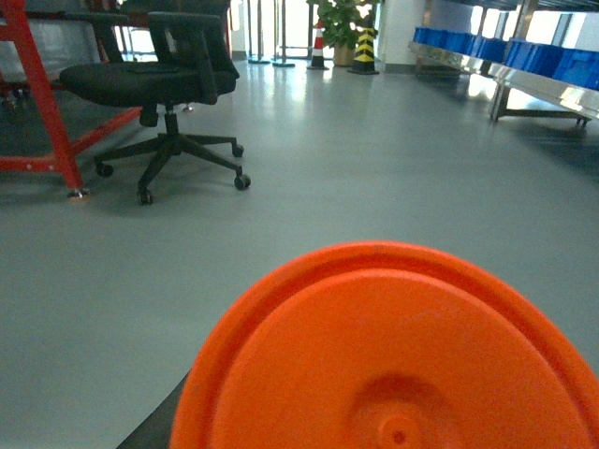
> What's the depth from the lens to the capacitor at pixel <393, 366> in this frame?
Approx. 87 millimetres
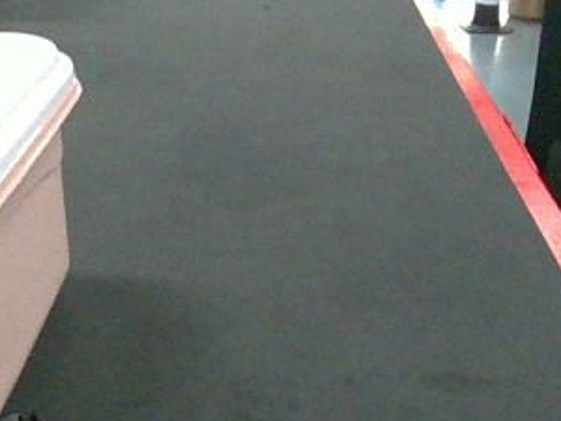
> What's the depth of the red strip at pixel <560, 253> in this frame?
Approx. 571 millimetres
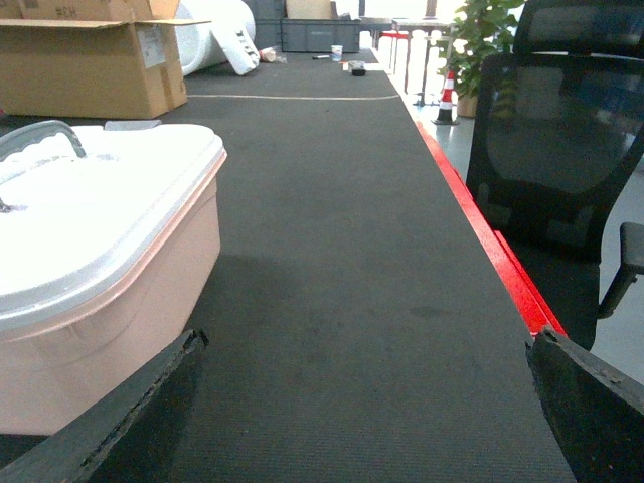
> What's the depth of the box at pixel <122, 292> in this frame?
Approx. 243 millimetres
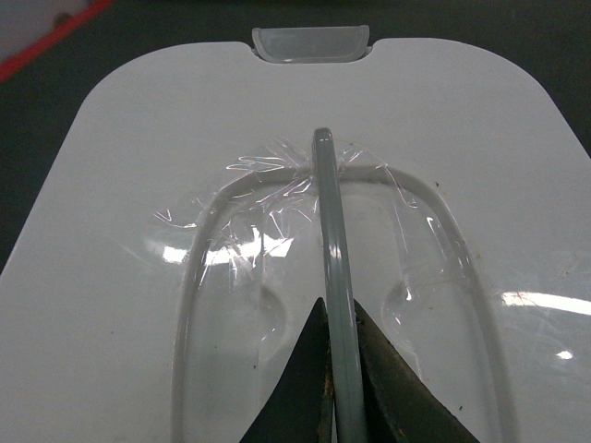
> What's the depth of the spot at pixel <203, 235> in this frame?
Approx. 134 millimetres
